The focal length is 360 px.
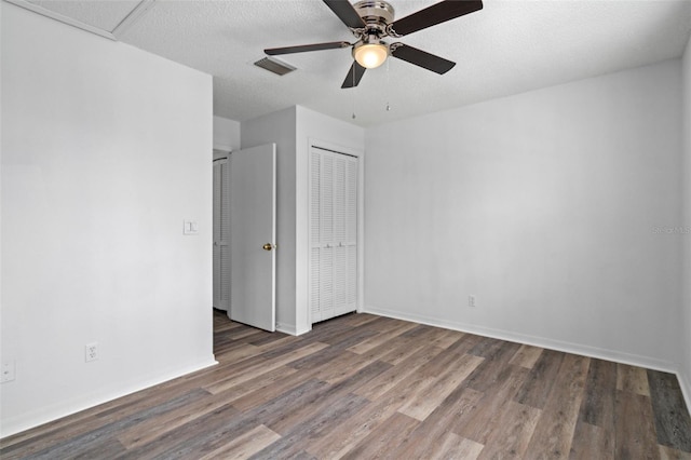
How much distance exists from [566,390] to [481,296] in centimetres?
134

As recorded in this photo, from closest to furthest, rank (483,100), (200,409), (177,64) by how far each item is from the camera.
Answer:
(200,409) → (177,64) → (483,100)

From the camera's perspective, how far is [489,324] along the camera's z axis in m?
3.84

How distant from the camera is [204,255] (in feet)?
10.1

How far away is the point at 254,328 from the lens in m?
4.14

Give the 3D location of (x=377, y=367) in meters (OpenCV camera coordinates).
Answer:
(0.27, 1.15, 3.04)

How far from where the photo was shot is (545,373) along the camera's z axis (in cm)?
293

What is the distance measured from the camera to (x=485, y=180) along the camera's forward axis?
12.7 ft

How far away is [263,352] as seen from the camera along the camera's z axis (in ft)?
11.1

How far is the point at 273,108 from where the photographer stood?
4.02 m

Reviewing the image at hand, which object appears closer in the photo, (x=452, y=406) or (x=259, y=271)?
(x=452, y=406)

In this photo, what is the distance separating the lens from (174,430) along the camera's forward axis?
2137 mm

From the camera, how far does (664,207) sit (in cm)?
294

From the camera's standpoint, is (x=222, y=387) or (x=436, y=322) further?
(x=436, y=322)

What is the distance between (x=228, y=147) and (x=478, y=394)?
3.71 meters

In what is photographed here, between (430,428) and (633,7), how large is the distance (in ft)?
9.08

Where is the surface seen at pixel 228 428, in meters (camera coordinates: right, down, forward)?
(-0.69, 1.18, 2.16)

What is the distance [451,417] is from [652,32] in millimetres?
2878

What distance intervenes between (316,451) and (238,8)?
2.56 m

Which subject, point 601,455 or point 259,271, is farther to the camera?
point 259,271

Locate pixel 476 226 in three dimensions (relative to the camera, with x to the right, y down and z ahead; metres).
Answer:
(1.42, -0.04, 3.93)

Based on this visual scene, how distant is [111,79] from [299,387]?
8.38 ft

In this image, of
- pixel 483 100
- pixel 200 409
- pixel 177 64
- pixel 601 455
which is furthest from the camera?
pixel 483 100
